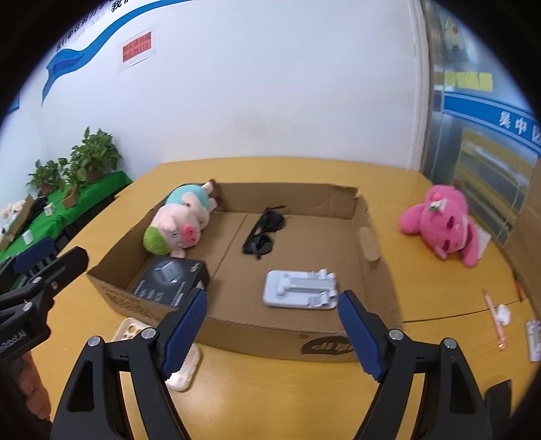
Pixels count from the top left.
pixel of the pink plush ... (439, 223)
